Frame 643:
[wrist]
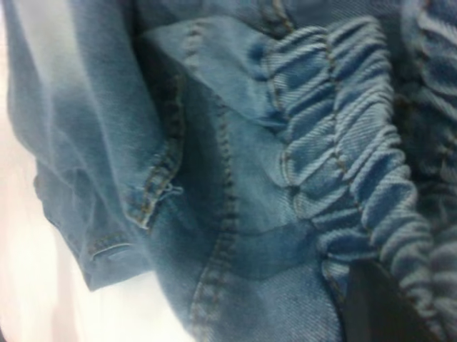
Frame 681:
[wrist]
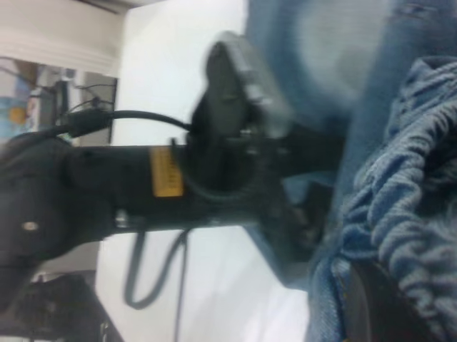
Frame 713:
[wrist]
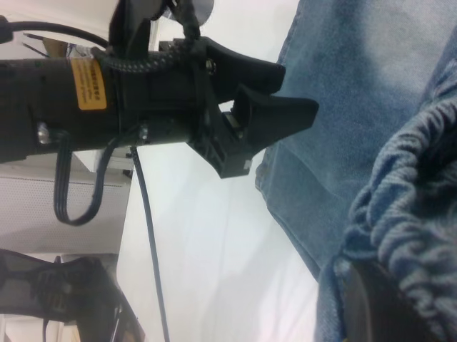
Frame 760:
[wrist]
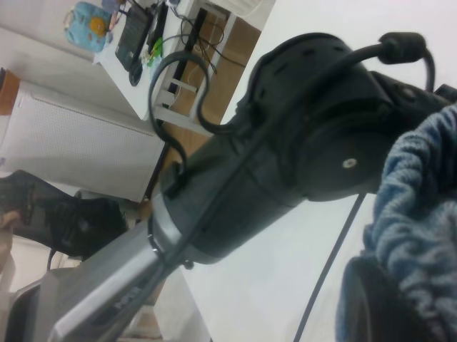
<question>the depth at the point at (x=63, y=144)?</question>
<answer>The point at (x=63, y=144) lies at roughly 293.7 cm from the camera.</answer>
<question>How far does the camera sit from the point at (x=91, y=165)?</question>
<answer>The picture puts the point at (x=91, y=165) at a depth of 306.9 cm.</answer>
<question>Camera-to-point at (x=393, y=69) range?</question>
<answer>The point at (x=393, y=69) lies at roughly 51.4 cm from the camera.</answer>
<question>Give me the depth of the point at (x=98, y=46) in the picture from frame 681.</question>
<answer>Looking through the camera, the point at (x=98, y=46) in the picture from frame 681 is about 95.9 cm away.</answer>
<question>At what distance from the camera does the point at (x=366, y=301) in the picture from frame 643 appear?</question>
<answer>The z-distance from the camera to the point at (x=366, y=301) in the picture from frame 643 is 9.8 cm.</answer>
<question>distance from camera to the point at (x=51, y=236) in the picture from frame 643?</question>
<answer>By my estimate, the point at (x=51, y=236) in the picture from frame 643 is 52.3 cm from the camera.</answer>
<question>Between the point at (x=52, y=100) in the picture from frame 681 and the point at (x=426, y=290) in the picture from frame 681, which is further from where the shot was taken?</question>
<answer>Looking at the point at (x=426, y=290) in the picture from frame 681 and the point at (x=52, y=100) in the picture from frame 681, the one further back is the point at (x=52, y=100) in the picture from frame 681.</answer>
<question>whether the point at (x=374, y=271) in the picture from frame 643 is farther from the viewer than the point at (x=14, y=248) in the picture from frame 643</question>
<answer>no</answer>
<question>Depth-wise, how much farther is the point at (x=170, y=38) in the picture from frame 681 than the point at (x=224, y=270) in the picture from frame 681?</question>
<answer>Measured from the camera, the point at (x=170, y=38) in the picture from frame 681 sits behind the point at (x=224, y=270) in the picture from frame 681 by 16.8 cm.</answer>
